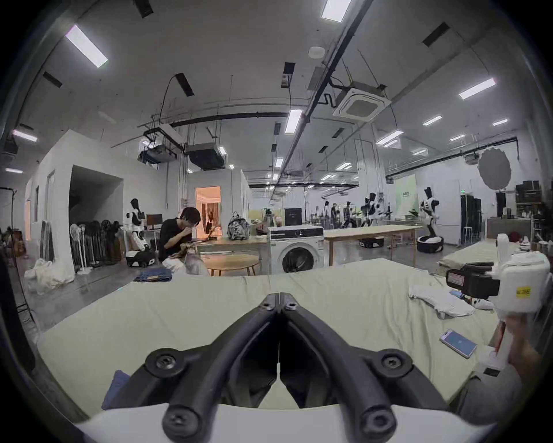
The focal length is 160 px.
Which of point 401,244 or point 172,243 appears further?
point 401,244

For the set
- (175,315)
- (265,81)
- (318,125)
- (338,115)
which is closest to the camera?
(175,315)

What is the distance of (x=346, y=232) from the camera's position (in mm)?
2051

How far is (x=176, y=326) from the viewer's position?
474mm

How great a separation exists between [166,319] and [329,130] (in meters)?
9.013

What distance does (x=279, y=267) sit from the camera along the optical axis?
171.5 centimetres

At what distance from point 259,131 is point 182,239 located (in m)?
7.210

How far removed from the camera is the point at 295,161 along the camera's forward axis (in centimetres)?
907.0

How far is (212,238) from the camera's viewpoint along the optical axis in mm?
1962

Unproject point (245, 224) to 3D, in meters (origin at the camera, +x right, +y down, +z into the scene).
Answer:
(-0.365, 0.029, 1.915)

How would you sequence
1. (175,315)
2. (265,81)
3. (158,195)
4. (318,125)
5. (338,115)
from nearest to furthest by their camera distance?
1. (175,315)
2. (338,115)
3. (265,81)
4. (158,195)
5. (318,125)

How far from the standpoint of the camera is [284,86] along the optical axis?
4.231 meters

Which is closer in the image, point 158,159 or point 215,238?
point 215,238

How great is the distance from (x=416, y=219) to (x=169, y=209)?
8223mm

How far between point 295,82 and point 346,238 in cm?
527.0

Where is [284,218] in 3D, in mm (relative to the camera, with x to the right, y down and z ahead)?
(433, -172, 8582)

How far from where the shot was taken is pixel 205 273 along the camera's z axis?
1693 mm

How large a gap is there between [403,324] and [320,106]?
7.129 metres

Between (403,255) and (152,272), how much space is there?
4379mm

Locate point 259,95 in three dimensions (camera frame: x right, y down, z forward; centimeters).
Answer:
(-58.7, -440.8, 463.2)

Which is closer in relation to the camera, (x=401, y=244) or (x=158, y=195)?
(x=401, y=244)

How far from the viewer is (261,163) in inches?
351.65

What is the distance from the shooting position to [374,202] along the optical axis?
13.572 ft
